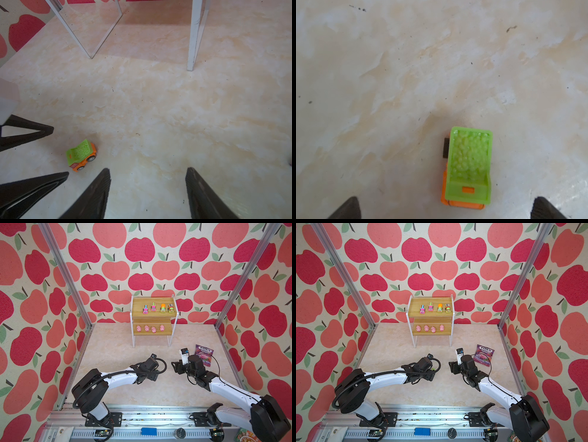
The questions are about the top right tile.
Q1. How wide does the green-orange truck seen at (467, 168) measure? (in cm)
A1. Roughly 2.6 centimetres.

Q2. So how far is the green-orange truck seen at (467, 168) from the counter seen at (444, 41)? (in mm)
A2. Approximately 91 millimetres.

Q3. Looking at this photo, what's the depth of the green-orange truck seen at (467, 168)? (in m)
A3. 0.117 metres.

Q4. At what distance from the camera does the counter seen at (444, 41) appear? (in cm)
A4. It's 15.9 centimetres away.

